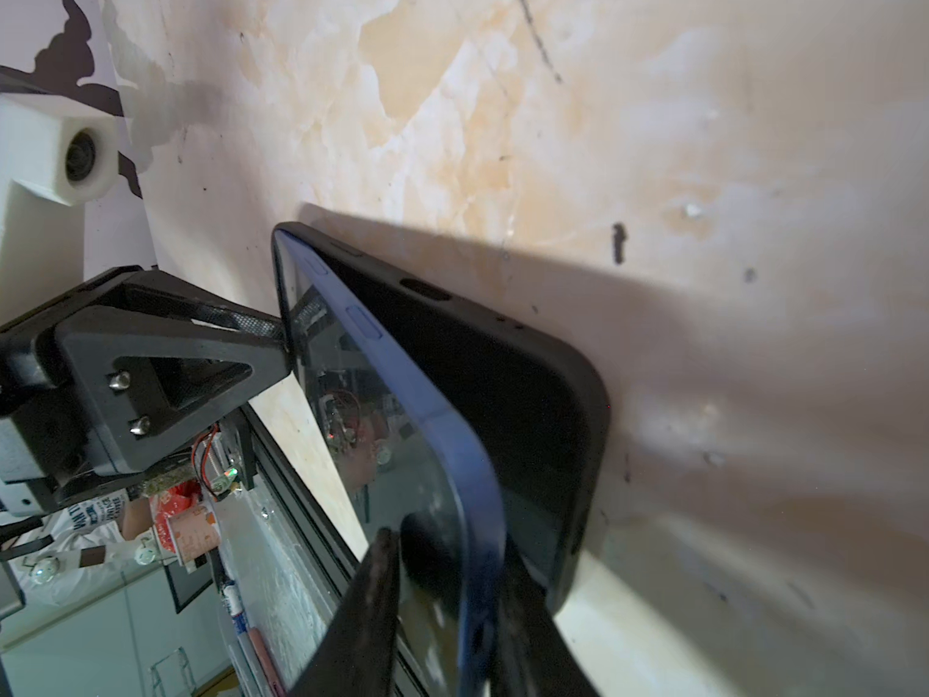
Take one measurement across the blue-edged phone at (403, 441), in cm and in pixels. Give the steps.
Actual size ≈ 8.9 cm
Edges: (335, 274), (490, 656)
Apparent size = √((490 − 335)² + (656 − 274)²) = 412 px
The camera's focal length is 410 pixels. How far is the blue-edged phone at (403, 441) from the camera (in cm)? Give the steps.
Depth = focal length × actual size / apparent size = 410 × 8.9 / 412 = 8.9 cm
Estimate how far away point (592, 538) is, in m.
0.09
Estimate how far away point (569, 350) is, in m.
0.09
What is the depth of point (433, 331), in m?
0.10
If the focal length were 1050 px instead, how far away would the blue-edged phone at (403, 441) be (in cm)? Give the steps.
Depth = focal length × actual size / apparent size = 1050 × 8.9 / 412 = 22.7 cm
